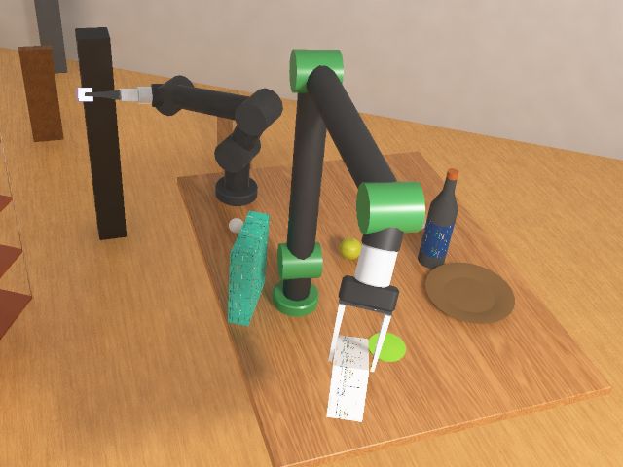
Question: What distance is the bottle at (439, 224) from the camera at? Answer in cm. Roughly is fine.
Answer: 192 cm

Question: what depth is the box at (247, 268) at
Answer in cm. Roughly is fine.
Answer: 166 cm

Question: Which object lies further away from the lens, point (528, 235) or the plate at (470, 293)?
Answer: point (528, 235)

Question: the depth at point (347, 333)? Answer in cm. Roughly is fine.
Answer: 179 cm

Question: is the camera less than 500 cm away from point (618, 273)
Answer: yes

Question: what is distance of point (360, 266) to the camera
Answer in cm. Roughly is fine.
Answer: 126 cm

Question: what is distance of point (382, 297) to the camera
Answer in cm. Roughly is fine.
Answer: 127 cm

